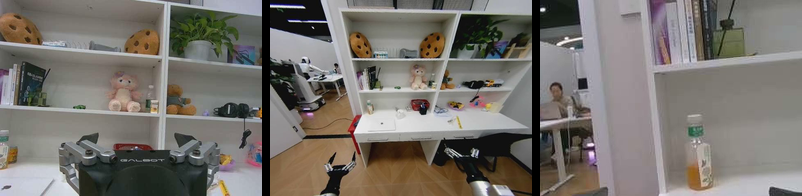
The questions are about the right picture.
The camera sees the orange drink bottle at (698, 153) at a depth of 92.4cm.
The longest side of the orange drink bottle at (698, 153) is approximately 20.6cm.
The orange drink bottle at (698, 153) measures 6.6cm across.
